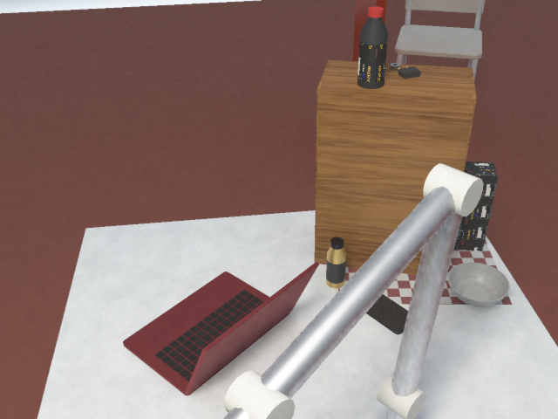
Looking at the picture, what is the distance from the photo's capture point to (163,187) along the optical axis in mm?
3018

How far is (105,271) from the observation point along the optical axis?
152.0 cm

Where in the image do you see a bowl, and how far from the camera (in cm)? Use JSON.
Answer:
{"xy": [478, 284], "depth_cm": 144.6}

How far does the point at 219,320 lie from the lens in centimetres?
135.4

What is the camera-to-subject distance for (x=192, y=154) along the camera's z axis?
3.278 m

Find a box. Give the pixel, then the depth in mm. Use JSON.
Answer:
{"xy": [480, 215], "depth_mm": 1497}

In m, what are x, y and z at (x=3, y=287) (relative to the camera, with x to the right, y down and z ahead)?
(-1.076, 0.305, 2.428)

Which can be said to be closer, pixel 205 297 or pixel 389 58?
pixel 205 297

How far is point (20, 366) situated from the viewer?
2.094m

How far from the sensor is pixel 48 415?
1.172m

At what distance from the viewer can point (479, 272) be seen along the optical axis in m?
1.450

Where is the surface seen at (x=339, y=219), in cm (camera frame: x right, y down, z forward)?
(14.1, 2.3, 144.3)

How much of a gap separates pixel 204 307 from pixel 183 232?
314 millimetres

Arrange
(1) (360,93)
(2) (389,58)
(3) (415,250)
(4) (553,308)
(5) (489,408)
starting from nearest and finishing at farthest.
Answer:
(3) (415,250) < (5) (489,408) < (1) (360,93) < (4) (553,308) < (2) (389,58)

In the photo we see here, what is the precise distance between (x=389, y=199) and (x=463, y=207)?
0.599 metres

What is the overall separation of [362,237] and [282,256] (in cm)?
21.6

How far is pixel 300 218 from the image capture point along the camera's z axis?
169.1cm

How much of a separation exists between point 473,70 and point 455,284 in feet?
6.732

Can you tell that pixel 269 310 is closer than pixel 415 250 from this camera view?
No
